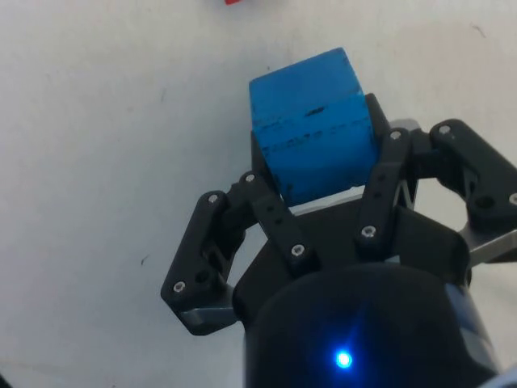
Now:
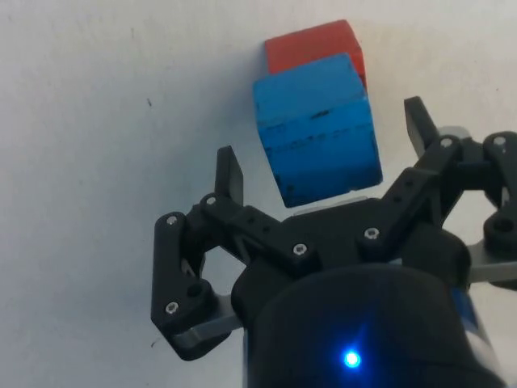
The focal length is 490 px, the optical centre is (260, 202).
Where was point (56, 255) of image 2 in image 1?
[39, 160]
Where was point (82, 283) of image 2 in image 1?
[67, 192]
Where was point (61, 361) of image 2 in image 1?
[59, 283]
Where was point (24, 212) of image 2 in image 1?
[4, 112]
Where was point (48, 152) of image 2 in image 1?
[17, 44]
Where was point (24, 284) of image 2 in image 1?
[13, 194]
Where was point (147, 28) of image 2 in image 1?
out of view
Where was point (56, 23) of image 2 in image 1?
out of view
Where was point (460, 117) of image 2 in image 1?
out of view
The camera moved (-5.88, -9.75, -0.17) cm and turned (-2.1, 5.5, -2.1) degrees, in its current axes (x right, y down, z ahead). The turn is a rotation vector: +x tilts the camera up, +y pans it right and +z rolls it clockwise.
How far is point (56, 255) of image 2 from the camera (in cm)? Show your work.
Same point in image 1: (39, 160)
Lens distortion: small
Without the rotation = (39, 160) rotated by (2.1, -5.5, 2.1) degrees = (-19, 130)
Disparity in y = 130 - 255 = -125 px
Pixels from centre = 130 - 202 = -72 px
Depth = (focal length * move down - pixels from centre * move ahead) / disparity = (490 * (-9.75) - (-72) * (-0.17)) / (-125) = (-4777.5 - 12.24) / (-125) = -4789.74 / (-125) = 38.3 cm
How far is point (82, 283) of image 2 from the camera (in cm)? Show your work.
Same point in image 1: (67, 192)
Lens distortion: small
Without the rotation = (67, 192) rotated by (2.1, -5.5, 2.1) degrees = (11, 165)
Disparity in y = 165 - 283 = -118 px
Pixels from centre = 165 - 202 = -37 px
Depth = (focal length * move down - pixels from centre * move ahead) / disparity = (490 * (-9.75) - (-37) * (-0.17)) / (-118) = (-4777.5 - 6.29) / (-118) = -4783.79 / (-118) = 40.5 cm
